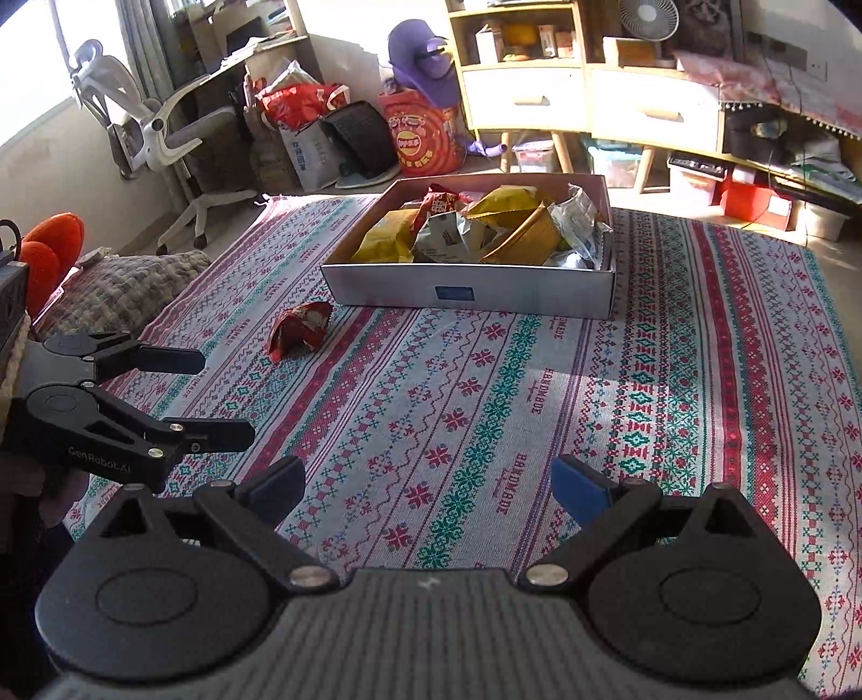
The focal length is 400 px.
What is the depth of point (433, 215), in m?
0.37
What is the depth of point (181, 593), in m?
0.04
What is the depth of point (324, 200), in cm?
57.4
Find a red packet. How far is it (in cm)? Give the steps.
Location: (303, 324)
Endpoints: (268, 340), (328, 321)
Size in the image = sqrt((328 - 268)**2 + (340 - 321)**2) = 63 px
Real size ~ 5.7 cm
Distance from the camera = focal length * real size / size in the image = 400 * 5.7 / 63 = 36.2 cm
